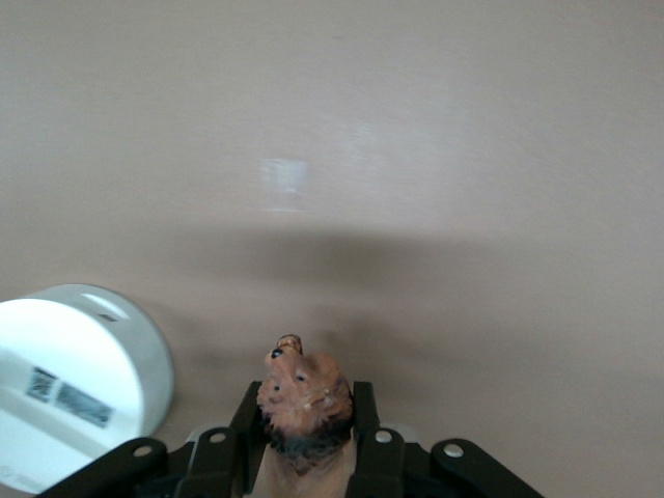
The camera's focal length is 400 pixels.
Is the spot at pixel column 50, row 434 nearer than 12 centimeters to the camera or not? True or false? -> false
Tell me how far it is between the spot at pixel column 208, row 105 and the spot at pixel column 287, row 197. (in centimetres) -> Just about 7.0 centimeters.
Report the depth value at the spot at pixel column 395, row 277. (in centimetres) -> It's roughly 23.8 centimeters from the lens.
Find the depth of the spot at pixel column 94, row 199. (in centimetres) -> It's 24.3 centimeters away.
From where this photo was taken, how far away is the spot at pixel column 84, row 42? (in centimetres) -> 23.1 centimeters.
